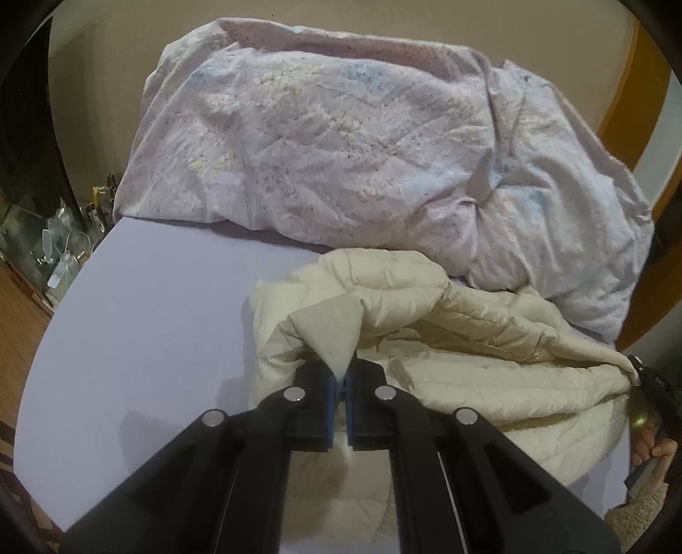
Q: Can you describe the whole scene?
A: A puffy cream quilted item lies on a smooth pale lilac surface, with a black gripper holding part of it and a hand with another black device at its right end. Behind it is a large rumpled cover with a pale speckled pattern, against a beige wall. Small cluttered items sit off to the left, and curved brown wood is visible on the right.
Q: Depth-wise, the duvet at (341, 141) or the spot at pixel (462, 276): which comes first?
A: the duvet at (341, 141)
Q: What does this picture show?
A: A black gripper pinches a puffy cream quilted item on a pale lilac surface, with a bunched-up patterned cover behind it.
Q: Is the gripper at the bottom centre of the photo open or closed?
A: Closed, pinching fabric
